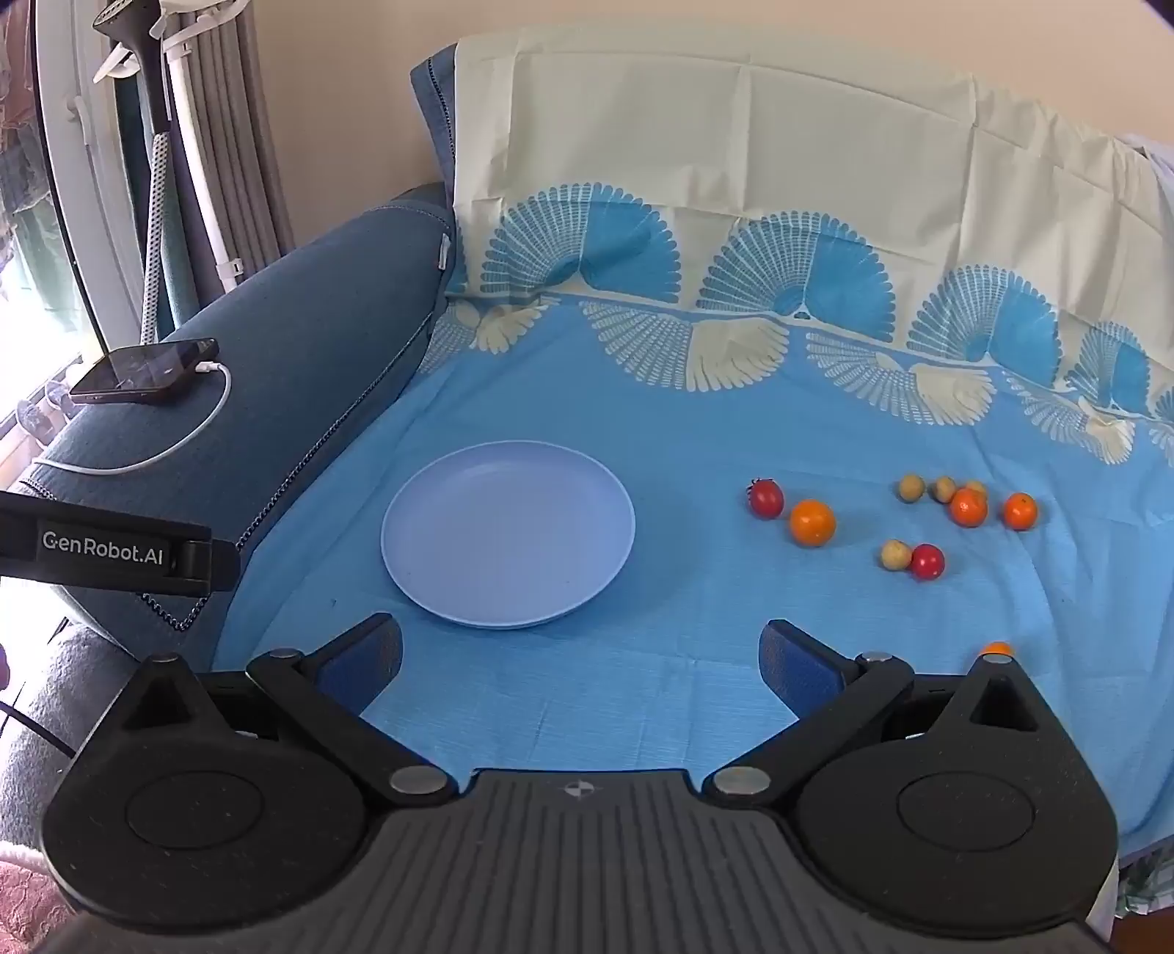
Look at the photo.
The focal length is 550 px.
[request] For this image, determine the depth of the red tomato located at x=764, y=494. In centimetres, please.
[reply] about 43.3 cm
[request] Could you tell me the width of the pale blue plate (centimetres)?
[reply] about 19.2 cm
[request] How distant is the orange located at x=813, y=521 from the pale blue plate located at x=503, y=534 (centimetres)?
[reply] about 24.2 cm
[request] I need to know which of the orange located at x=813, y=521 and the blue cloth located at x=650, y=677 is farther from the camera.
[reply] the orange
